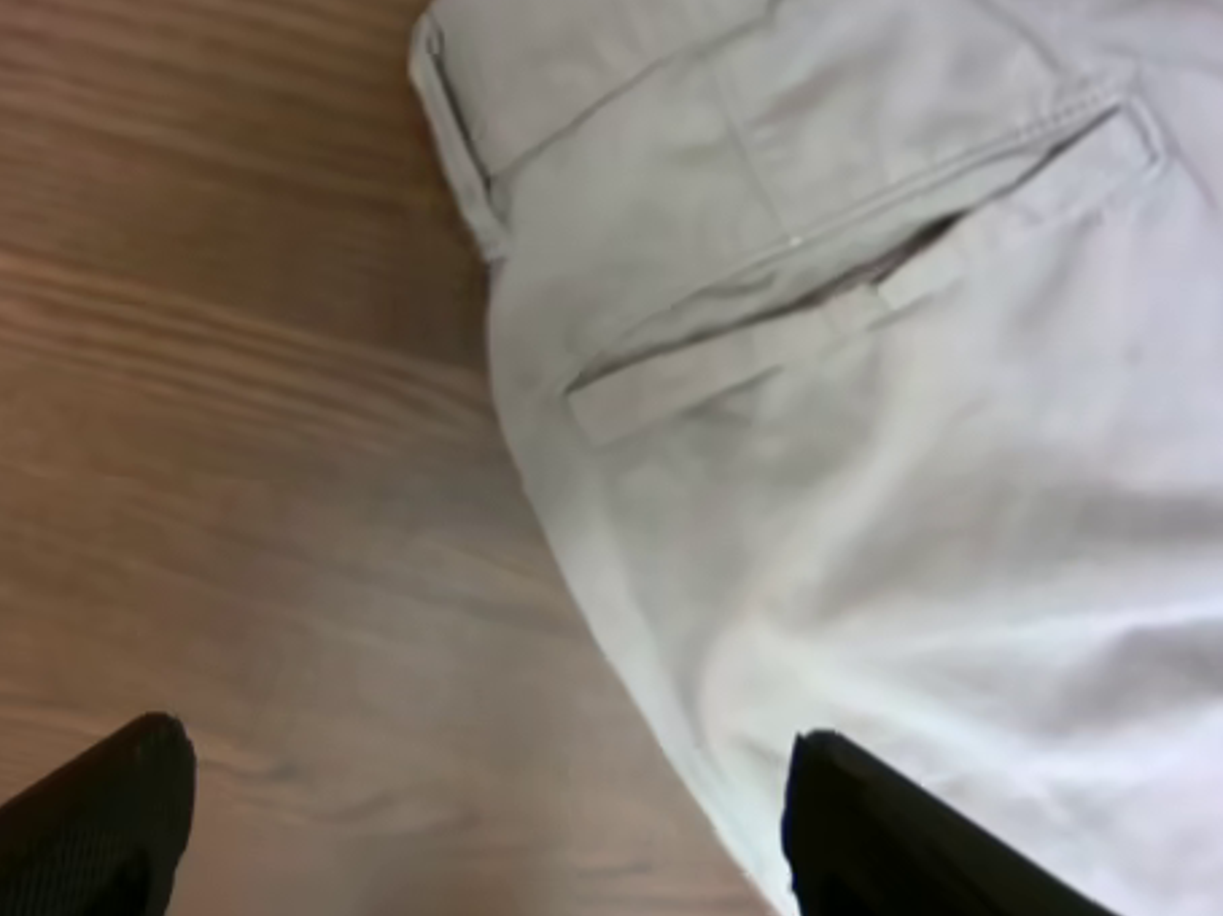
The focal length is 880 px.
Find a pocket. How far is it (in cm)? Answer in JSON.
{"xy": [1049, 181], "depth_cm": 20.7}
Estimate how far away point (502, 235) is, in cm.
23.1
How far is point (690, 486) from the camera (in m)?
0.25
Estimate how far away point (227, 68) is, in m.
0.23
